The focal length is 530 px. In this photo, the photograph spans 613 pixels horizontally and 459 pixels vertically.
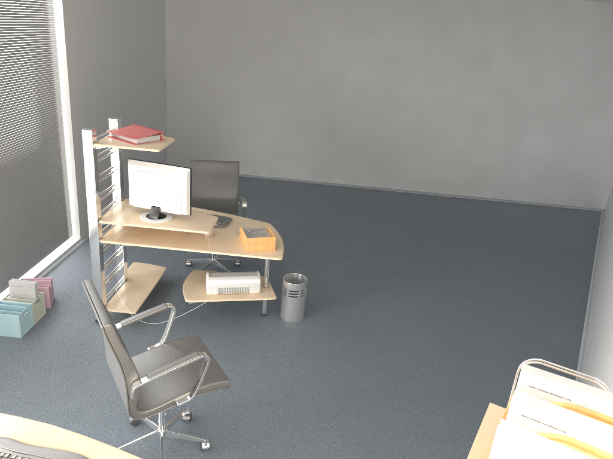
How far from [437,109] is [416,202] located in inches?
57.0

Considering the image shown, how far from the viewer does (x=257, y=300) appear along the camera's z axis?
483 cm

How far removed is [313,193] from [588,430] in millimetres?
6954

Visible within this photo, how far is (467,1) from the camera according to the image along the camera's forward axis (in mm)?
7430

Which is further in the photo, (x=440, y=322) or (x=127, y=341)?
(x=440, y=322)

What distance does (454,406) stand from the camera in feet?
12.1

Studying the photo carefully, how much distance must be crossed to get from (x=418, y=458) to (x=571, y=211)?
250 inches

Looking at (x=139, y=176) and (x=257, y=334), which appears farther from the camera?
(x=257, y=334)

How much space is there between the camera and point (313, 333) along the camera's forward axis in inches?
173

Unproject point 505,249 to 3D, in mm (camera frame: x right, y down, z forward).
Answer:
(2447, 246, 6525)

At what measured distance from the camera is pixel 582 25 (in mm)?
7467

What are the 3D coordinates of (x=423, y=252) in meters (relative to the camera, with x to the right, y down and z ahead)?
(1.37, 0.27, 6.22)

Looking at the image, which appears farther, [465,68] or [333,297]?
[465,68]

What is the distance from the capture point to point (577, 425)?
3.63 feet

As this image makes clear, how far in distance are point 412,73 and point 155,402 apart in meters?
6.43

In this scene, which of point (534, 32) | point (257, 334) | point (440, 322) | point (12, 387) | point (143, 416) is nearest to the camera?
point (143, 416)

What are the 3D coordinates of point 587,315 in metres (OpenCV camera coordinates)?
(2.68, 0.82, 5.06)

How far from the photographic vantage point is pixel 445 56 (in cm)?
771

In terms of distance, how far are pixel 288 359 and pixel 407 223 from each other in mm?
3556

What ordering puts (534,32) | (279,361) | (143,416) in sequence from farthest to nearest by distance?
(534,32) → (279,361) → (143,416)

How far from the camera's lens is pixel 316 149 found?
831 cm

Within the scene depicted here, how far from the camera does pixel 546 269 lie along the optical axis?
6064 mm

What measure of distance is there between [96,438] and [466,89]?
680cm
